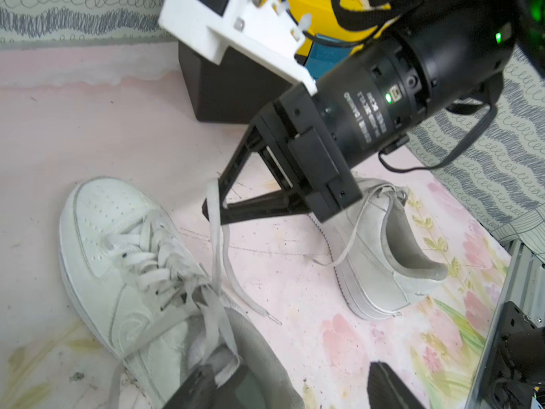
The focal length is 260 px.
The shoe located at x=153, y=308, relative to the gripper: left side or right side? left
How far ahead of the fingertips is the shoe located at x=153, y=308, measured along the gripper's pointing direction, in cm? 8.0 cm
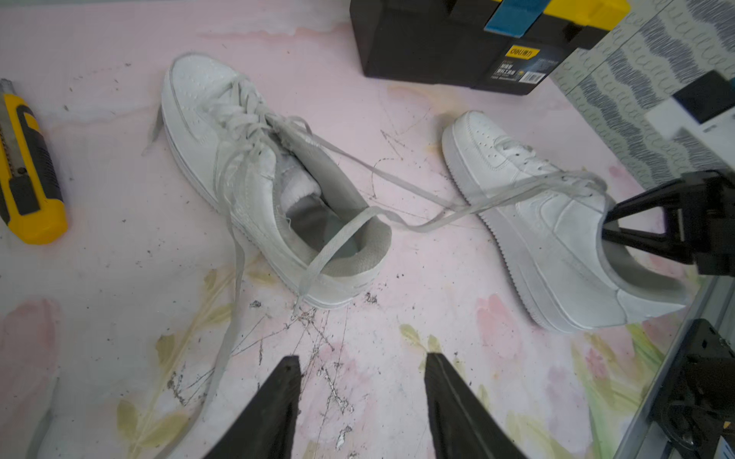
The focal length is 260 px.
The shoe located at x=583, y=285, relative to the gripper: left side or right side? right
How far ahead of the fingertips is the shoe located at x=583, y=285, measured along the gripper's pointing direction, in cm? 13.3 cm
